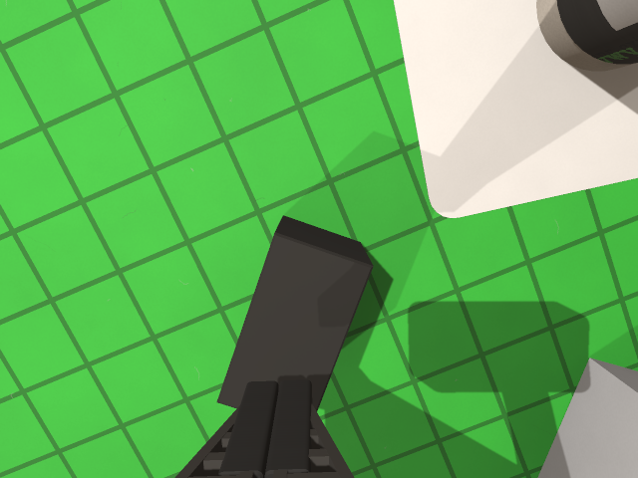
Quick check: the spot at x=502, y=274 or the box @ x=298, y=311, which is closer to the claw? the box @ x=298, y=311
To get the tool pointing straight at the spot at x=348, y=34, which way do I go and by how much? 0.024 metres right, 0.120 metres up
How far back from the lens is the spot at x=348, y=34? 0.179 metres
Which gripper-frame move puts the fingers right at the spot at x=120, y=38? 0.066 metres left, 0.118 metres up, 0.064 metres forward
